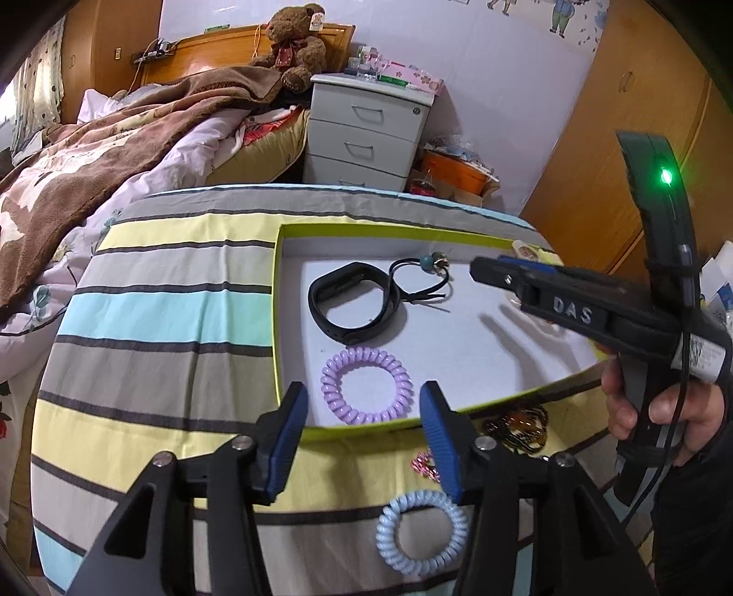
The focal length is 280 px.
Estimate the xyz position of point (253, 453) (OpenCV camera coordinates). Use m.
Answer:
(-0.032, 0.041, 0.072)

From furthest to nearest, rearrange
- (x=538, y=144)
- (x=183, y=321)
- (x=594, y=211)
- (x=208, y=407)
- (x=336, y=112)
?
1. (x=538, y=144)
2. (x=336, y=112)
3. (x=594, y=211)
4. (x=183, y=321)
5. (x=208, y=407)

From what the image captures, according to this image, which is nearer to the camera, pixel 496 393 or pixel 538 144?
pixel 496 393

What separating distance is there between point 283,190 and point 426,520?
1.069 ft

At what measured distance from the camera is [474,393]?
0.180m

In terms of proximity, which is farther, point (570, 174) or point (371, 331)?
point (570, 174)

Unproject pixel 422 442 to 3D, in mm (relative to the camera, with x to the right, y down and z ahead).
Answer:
(36, 76, 155)

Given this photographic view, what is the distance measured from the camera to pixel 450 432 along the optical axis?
8.2 cm

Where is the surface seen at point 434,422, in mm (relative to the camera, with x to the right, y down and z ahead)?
(26, 39, 95)

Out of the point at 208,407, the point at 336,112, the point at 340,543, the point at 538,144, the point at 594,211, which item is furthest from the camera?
the point at 538,144

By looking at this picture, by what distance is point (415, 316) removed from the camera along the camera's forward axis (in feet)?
0.688

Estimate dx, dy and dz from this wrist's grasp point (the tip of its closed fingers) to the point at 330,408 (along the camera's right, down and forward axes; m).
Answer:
(-0.018, 0.018, 0.023)

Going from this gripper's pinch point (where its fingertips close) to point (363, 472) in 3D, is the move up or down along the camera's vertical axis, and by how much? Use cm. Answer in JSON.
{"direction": "down", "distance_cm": 5.2}

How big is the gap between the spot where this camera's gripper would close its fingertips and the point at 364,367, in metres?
0.045

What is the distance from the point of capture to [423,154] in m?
1.033

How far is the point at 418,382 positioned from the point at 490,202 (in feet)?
4.683

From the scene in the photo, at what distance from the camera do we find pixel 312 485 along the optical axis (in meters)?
0.129

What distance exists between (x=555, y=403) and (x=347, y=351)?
0.590 ft

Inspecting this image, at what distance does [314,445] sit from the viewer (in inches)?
5.59

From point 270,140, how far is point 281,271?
29.46 inches

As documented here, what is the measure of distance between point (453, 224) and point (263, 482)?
0.323m

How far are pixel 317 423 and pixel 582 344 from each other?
25.8cm

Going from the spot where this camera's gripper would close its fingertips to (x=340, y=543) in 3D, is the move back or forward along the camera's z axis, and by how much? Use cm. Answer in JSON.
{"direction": "back", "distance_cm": 1.9}

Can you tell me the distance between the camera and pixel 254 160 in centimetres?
67.8

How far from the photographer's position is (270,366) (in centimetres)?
16.5

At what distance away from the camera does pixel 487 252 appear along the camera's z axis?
26.4 centimetres

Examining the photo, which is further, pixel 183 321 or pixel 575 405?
pixel 575 405
